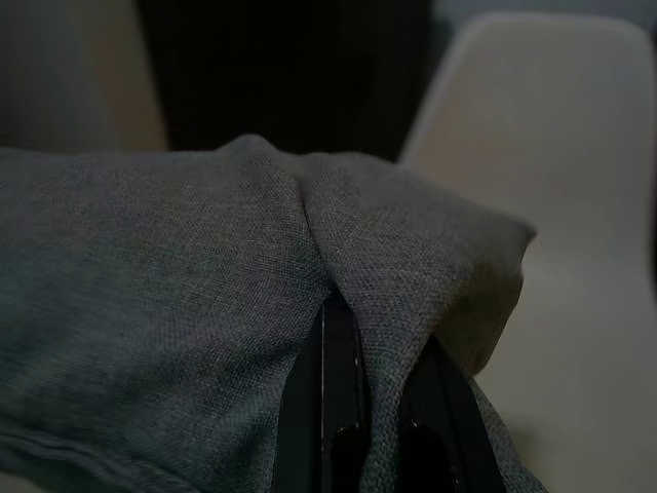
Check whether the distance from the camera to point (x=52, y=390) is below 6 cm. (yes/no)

no

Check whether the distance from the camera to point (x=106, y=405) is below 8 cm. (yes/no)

no

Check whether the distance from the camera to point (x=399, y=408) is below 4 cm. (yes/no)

no

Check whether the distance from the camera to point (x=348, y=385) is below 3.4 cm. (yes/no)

no

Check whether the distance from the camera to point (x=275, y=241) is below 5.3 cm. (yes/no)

no

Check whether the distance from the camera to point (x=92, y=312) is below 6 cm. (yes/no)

no

